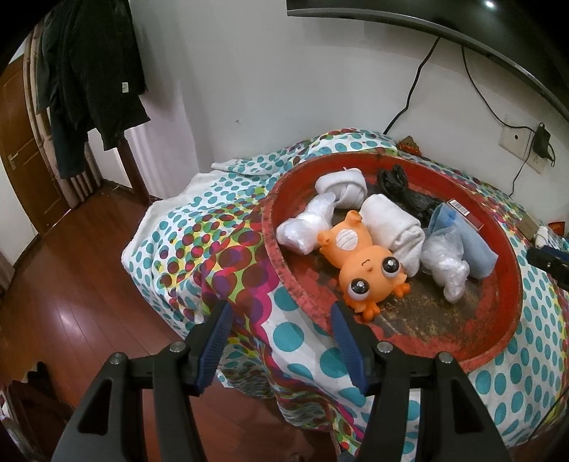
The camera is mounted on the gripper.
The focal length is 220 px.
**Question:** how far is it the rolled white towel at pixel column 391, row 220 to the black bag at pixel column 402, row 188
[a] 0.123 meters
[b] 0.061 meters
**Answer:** a

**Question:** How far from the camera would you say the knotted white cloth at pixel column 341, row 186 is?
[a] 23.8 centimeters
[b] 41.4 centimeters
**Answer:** a

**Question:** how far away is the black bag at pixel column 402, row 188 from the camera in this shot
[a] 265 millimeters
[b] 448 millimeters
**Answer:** a

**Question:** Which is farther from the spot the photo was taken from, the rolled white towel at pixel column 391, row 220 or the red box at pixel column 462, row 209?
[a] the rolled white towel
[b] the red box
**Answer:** b

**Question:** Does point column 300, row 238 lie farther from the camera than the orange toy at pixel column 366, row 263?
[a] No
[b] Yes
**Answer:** b

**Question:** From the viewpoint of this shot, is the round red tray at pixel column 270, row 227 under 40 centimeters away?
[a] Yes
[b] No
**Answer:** a

